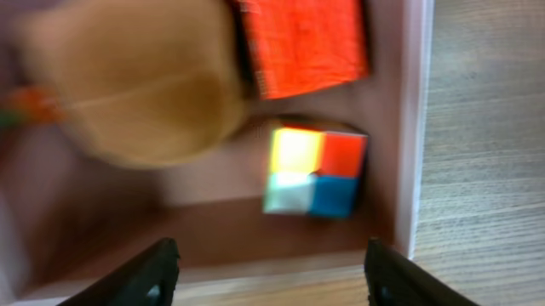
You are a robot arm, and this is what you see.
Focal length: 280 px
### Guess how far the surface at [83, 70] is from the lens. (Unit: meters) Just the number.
0.104

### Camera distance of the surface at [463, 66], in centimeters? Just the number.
19.6

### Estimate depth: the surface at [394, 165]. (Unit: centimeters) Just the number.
12.9

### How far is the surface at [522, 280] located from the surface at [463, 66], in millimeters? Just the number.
211

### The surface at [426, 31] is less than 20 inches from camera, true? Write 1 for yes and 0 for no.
1

